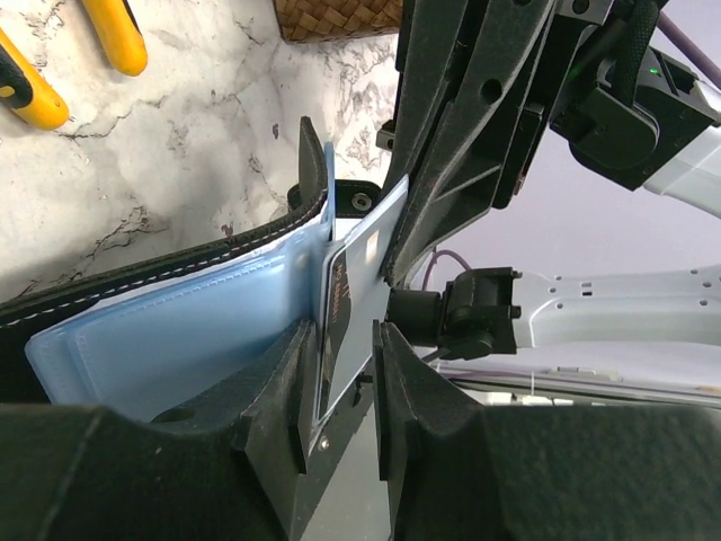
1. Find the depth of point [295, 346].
11.5 centimetres.
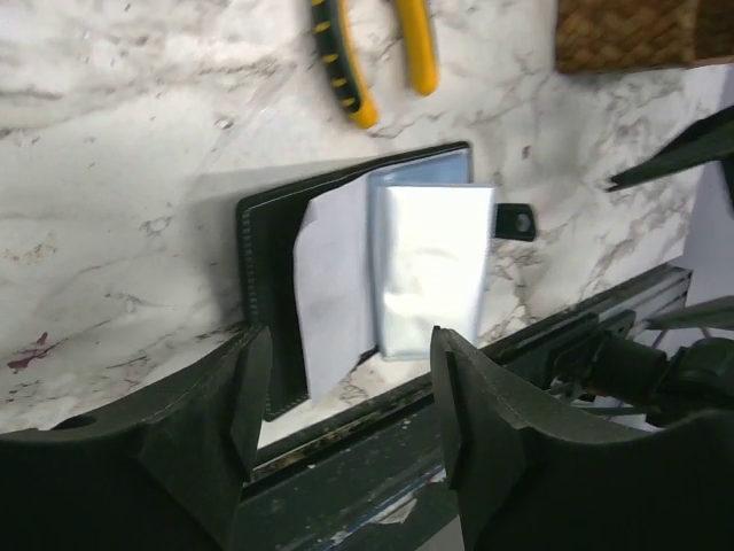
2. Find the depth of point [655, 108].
43.7 centimetres.
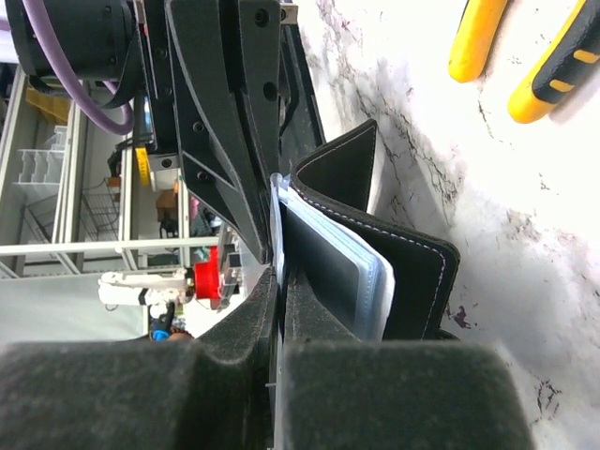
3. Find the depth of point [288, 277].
13.1 centimetres.
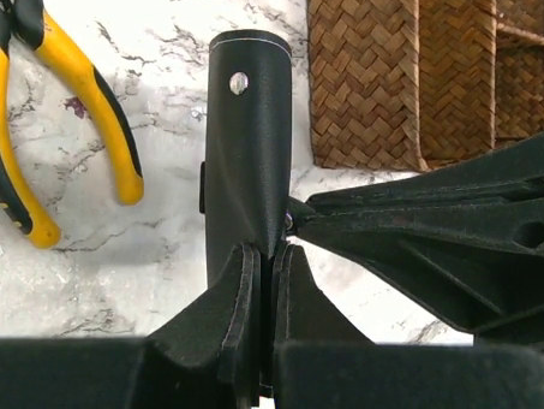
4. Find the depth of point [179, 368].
4.4 centimetres.
